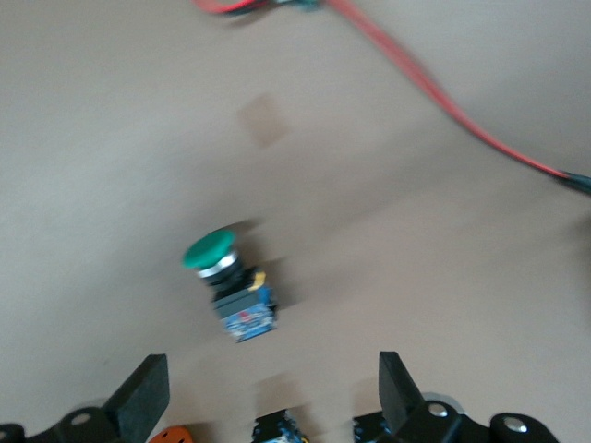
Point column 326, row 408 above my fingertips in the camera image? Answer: No.
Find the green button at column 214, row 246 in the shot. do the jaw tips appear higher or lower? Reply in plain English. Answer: The jaw tips are lower in the shot.
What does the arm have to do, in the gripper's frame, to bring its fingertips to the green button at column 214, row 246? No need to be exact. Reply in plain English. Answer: To get to the green button at column 214, row 246: 45 mm to the left, 41 mm up and 77 mm forward.
